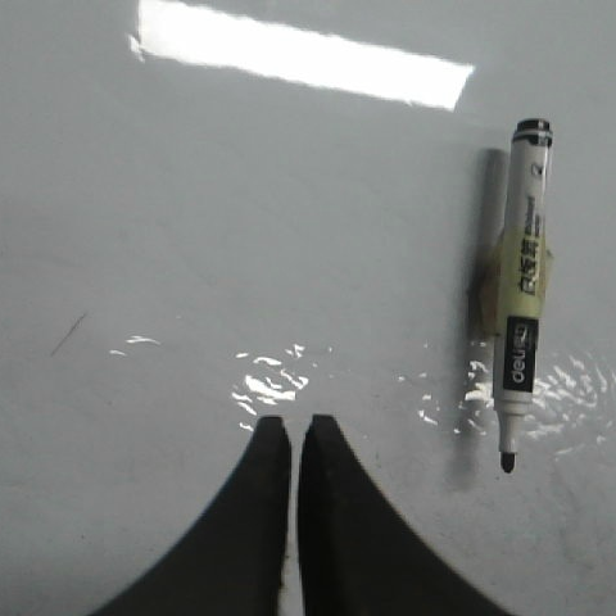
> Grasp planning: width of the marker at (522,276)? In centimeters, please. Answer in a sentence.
To fit around the marker at (522,276), the fingers should spread 1.6cm.
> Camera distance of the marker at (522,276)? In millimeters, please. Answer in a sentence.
The estimated depth of the marker at (522,276) from the camera is 239mm.
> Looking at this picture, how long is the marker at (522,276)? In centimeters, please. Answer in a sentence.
Measured along its longest side, the marker at (522,276) is about 13.6cm.
